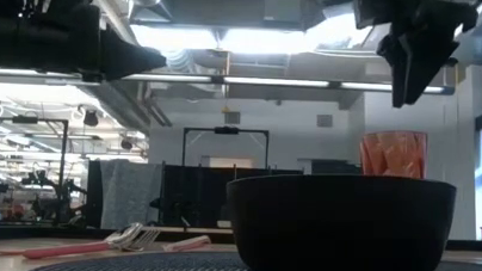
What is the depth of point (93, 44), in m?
0.38
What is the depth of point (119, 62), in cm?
45.7
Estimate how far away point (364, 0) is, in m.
0.44
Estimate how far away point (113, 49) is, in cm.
45.4
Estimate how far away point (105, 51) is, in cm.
43.1
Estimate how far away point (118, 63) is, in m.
0.46
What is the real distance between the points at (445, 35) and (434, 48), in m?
0.02
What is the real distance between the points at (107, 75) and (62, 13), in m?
0.08
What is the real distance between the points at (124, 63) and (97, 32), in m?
0.08
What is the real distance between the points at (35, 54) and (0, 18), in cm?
4.6
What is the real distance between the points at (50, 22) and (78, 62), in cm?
9.2
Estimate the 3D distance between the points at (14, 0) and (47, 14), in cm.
5.3
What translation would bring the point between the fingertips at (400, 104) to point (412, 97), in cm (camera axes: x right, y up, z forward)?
0.3, 0.2, -3.1
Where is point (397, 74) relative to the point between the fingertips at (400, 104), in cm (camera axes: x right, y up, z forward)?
0.5, 4.4, 2.2
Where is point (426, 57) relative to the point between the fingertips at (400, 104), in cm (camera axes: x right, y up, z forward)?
1.3, 4.3, -4.5
